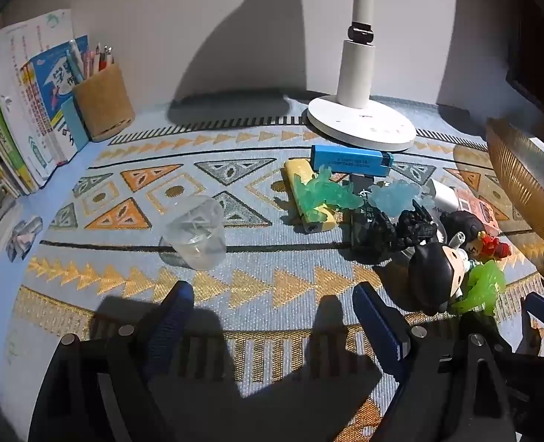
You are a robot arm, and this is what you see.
Comparing pixel 152,317 with pixel 312,322, the nearer to the camera is pixel 152,317.
From where the picture was taken, pixel 453,318 is about 11.1 cm away.
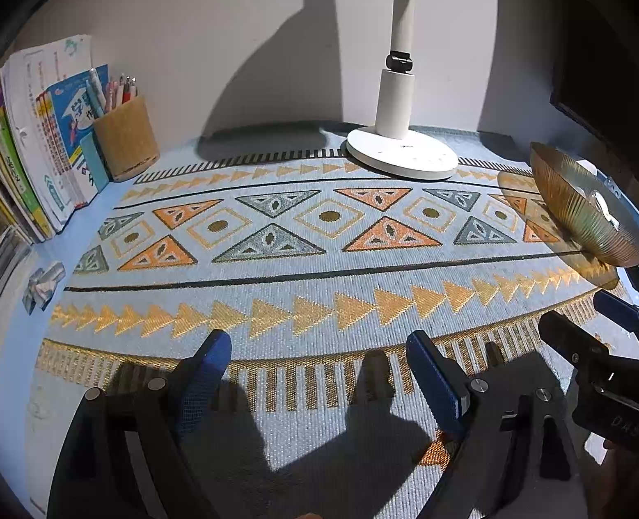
Comparing pixel 110,186 with pixel 403,268, the nearer to the camera is pixel 403,268.
From where the picture was taken, pixel 301,394 is about 11.6 cm away.
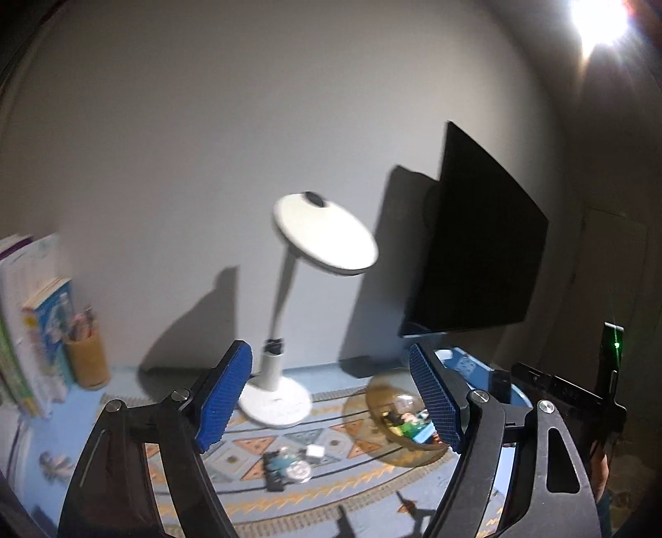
Comparing pixel 360,195 with pixel 154,183, the nearer to the camera is pixel 154,183.
From where the picture was taken, pixel 254,459 is about 33.4 cm away.
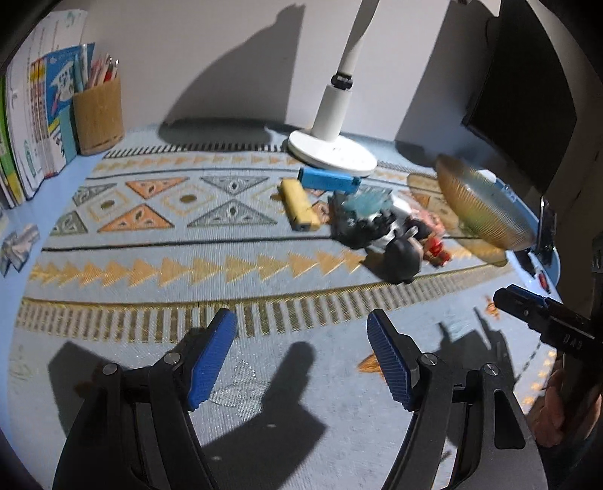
Comparing pixel 286,422 with pixel 167,370, the nearer to the camera is pixel 167,370.
From where the picture was taken, pixel 308,415 is about 11.4 cm away.
